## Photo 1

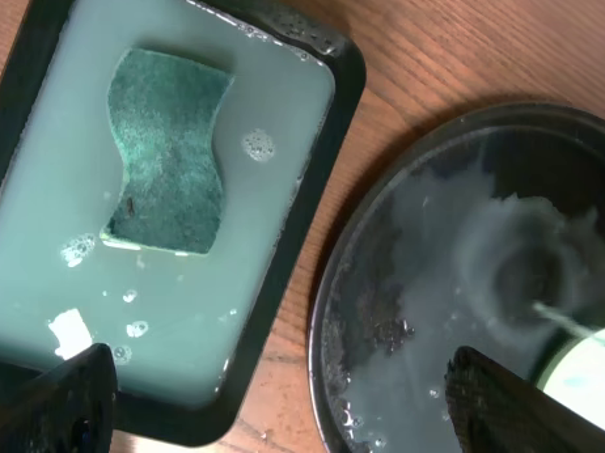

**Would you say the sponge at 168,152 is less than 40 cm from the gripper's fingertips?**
yep

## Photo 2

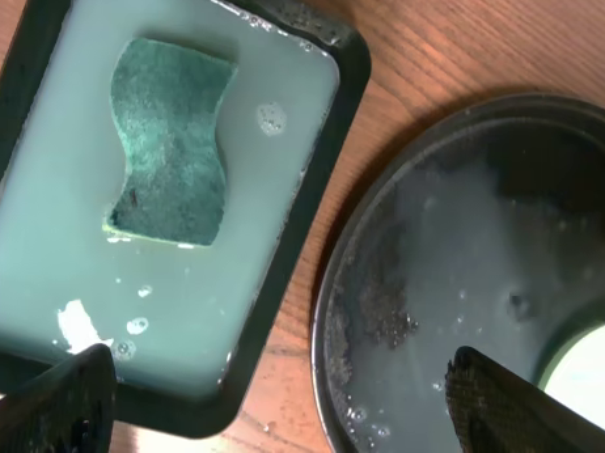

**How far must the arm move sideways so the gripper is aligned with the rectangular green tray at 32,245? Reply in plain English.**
15.2 cm left.

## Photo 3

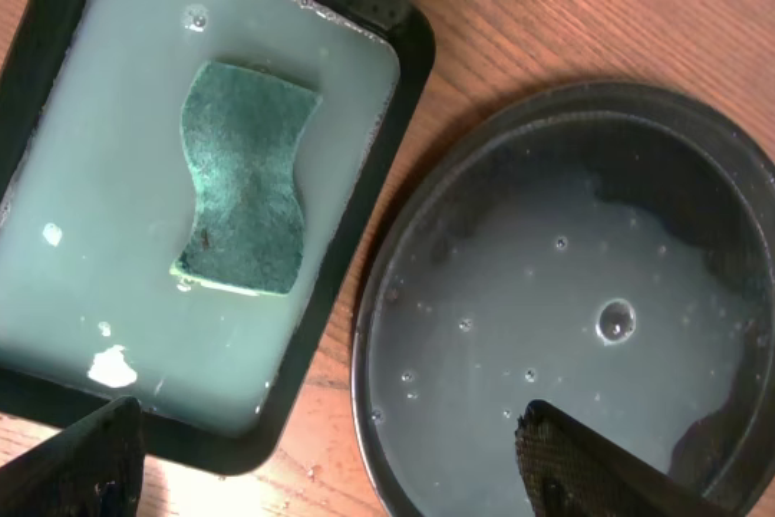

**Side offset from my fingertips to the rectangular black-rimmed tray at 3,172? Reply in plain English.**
Approximately 16.7 cm left.

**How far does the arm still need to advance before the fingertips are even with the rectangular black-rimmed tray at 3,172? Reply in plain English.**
Estimated 15.9 cm.

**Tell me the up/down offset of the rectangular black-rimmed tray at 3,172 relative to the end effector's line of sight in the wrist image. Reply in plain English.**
0.8 cm up in the tool frame.

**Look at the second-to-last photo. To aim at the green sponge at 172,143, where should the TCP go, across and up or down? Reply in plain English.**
Correction is 6.4 cm left and 0.2 cm up.

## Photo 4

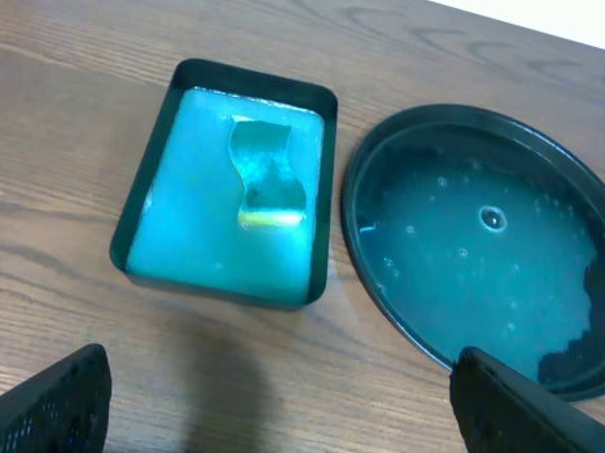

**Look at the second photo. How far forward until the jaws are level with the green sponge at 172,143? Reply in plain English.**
17.2 cm.

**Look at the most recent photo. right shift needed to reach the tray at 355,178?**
yep

